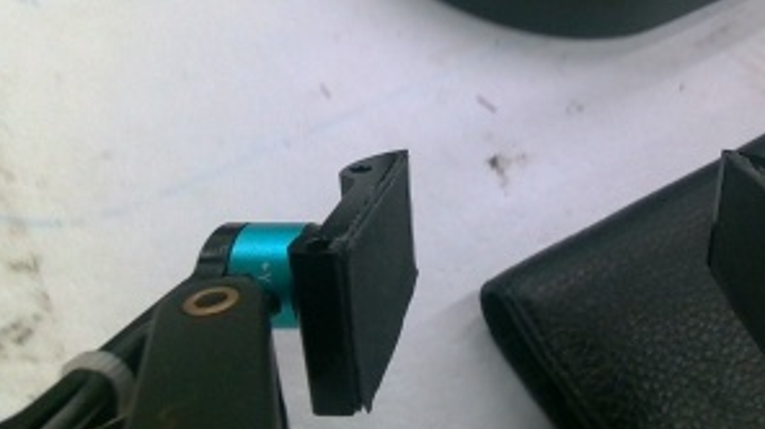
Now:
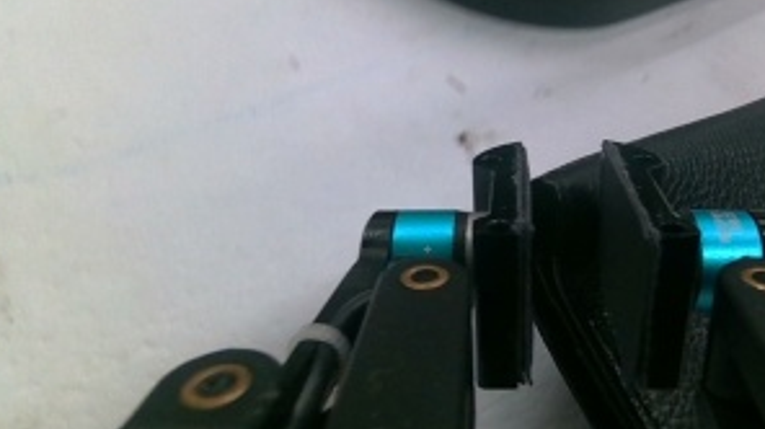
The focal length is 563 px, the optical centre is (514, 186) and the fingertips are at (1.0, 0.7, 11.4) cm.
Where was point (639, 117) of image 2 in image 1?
[676, 130]
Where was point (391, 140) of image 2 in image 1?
[422, 168]
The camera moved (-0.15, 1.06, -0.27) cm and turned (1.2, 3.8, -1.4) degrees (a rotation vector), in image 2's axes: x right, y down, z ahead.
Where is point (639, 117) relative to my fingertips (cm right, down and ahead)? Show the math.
Match in image 1: (676, 130)
Lens distortion: small
Without the rotation = (676, 130) rotated by (-1.2, -3.8, 1.4) degrees = (637, 146)
Shift in y = 146 - 117 = 29 px
Pixels from centre = 146 - 186 = -40 px
Depth = (focal length * move down - pixels from centre * move ahead) / shift = (563 * 1.06 - (-40) * (-0.27)) / 29 = (596.78 - 10.8) / 29 = 585.98 / 29 = 20.2 cm
Right of the camera = (x - centre x) * depth / focal length = (639 - 514) * 20.2 / 563 = 4.5 cm
Down from the camera = (y - centre y) * depth / focal length = (117 - 186) * 20.2 / 563 = -2.5 cm
From the fingertips = (right, down, depth) - fingertips = (4.5, -2.5, 20.2) - (1.0, 0.7, 11.4) = (3.5, -3.2, 8.8) cm
Would the fingertips close on that exact spot? no
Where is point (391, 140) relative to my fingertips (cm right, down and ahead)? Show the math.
Match in image 1: (422, 168)
Lens distortion: small
Without the rotation = (422, 168) rotated by (-1.2, -3.8, 1.4) degrees = (384, 177)
Shift in y = 177 - 140 = 37 px
Pixels from centre = 177 - 186 = -9 px
Depth = (focal length * move down - pixels from centre * move ahead) / shift = (563 * 1.06 - (-9) * (-0.27)) / 37 = (596.78 - 2.43) / 37 = 594.35 / 37 = 16.1 cm
Right of the camera = (x - centre x) * depth / focal length = (391 - 514) * 16.1 / 563 = -3.5 cm
Down from the camera = (y - centre y) * depth / focal length = (140 - 186) * 16.1 / 563 = -1.3 cm
From the fingertips = (right, down, depth) - fingertips = (-3.5, -1.3, 16.1) - (1.0, 0.7, 11.4) = (-4.5, -2.0, 4.7) cm
Would the fingertips close on that exact spot? no
